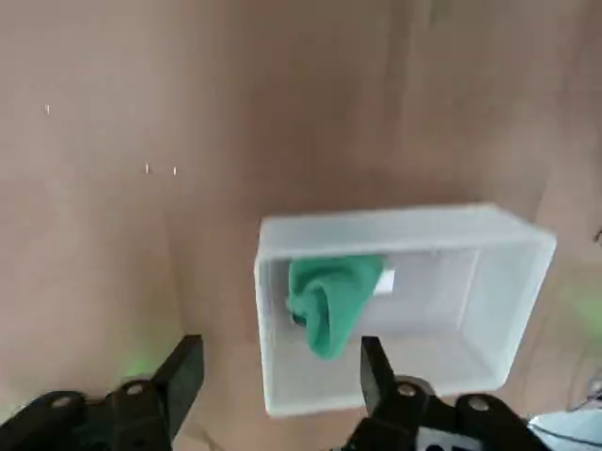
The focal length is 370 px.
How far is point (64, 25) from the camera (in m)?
0.32
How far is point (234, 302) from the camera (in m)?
0.49
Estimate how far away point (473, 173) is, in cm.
44.1
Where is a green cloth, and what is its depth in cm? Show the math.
Position in the image: (331, 290)
Endpoints: (287, 307), (363, 307)
Span in the image = 363 − 287 = 76 px
Physical span ≈ 9.4 cm
Depth = focal length × physical span ÷ span in the image = 370 × 9.4 ÷ 76 = 45.8 cm
